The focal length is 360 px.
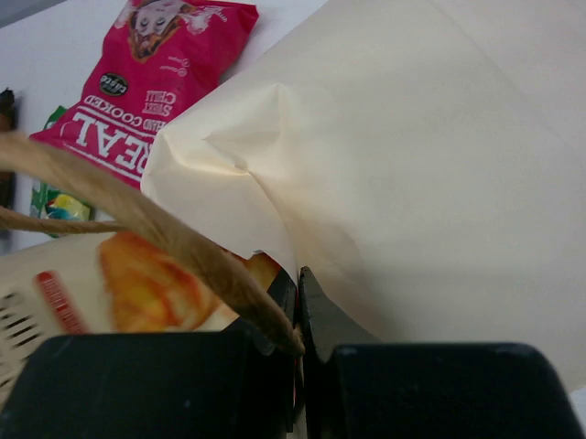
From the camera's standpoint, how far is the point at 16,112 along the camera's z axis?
1.893 feet

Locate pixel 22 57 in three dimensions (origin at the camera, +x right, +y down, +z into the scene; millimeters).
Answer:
(-458, -277, 587)

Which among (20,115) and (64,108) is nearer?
(64,108)

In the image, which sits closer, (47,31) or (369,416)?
(369,416)

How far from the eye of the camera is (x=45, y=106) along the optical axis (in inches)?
21.74

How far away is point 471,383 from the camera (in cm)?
3.2

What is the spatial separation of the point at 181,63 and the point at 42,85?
0.342 metres

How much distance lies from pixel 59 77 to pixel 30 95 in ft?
0.225

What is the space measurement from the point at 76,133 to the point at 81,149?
0.060 feet

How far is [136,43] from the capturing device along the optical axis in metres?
0.410

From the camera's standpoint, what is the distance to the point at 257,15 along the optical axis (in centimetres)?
39.8

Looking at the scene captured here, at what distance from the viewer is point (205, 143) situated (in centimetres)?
18.0

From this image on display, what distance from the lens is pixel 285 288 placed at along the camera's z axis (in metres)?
0.120

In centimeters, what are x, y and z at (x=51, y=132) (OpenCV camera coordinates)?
(-27.9, -10.4, 39.9)

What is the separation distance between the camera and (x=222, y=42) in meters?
0.390

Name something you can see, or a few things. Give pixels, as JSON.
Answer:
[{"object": "brown cord handle", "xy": [182, 242]}]

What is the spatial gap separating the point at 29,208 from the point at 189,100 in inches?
13.90
